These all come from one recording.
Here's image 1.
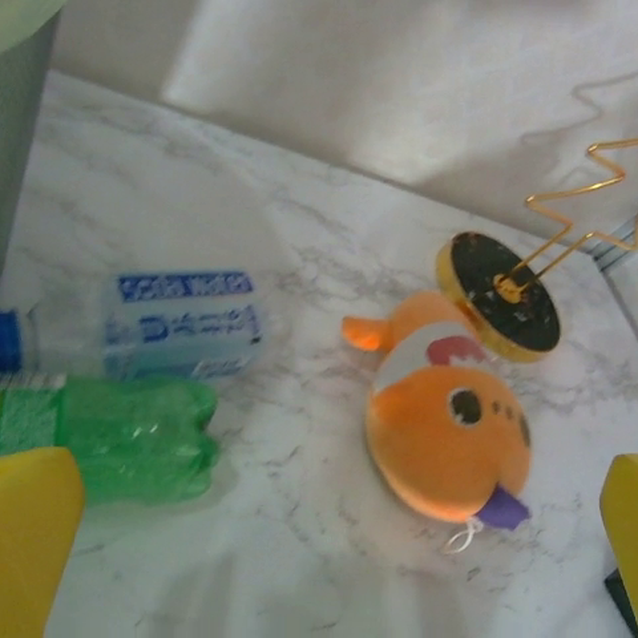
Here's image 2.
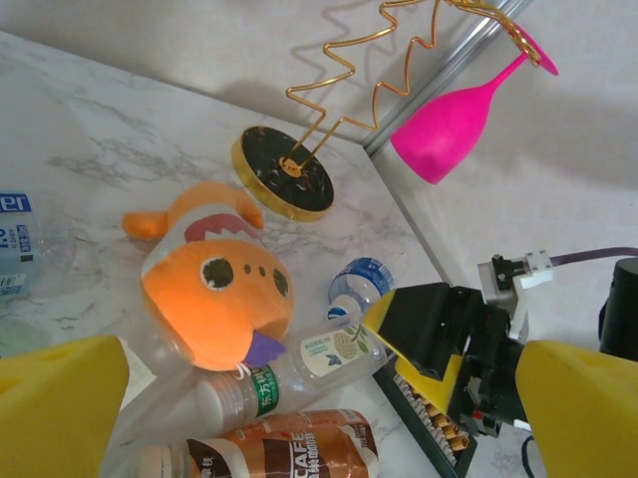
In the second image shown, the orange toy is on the left.
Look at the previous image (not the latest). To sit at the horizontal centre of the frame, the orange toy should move left.
